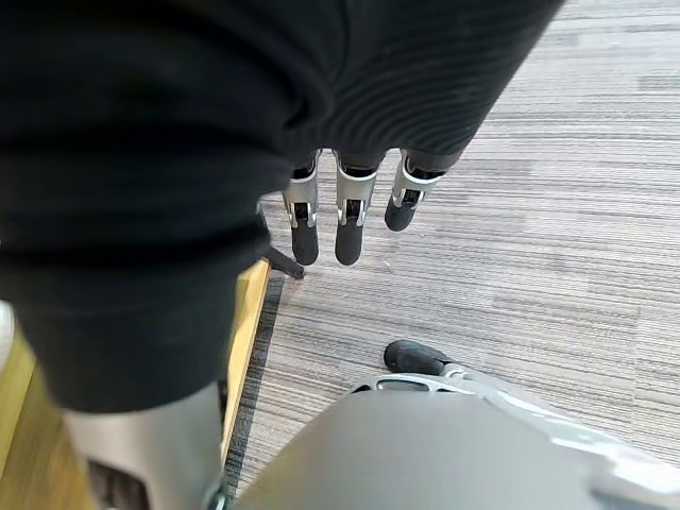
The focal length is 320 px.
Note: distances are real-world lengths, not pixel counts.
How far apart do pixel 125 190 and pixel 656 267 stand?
0.662 m

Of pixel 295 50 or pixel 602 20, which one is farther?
pixel 602 20

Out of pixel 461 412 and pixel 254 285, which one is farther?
pixel 254 285

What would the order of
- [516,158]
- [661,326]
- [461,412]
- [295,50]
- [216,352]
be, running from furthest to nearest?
[516,158] → [661,326] → [461,412] → [216,352] → [295,50]

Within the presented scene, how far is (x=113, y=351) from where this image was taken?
0.164 ft

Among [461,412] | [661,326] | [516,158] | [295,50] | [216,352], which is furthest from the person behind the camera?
[516,158]

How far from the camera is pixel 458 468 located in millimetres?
127

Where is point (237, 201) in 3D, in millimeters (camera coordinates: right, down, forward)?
(-15, -11, 52)

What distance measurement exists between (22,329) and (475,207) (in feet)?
2.013

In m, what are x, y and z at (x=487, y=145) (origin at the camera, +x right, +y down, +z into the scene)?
(0.286, -0.225, 0.589)

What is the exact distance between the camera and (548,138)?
0.556 metres

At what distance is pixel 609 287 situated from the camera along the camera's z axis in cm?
48.0

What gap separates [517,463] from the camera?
0.459 feet

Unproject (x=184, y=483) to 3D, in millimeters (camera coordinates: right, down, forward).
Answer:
(-29, 42, 62)

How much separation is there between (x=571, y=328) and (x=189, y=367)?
1.908ft

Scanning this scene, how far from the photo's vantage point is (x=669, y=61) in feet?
1.698

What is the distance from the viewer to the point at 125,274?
0.151ft

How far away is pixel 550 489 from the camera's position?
143 millimetres

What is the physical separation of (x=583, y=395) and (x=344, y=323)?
377 millimetres

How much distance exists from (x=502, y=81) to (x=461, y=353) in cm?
52.7

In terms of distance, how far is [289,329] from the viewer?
630mm

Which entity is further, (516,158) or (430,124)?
(516,158)
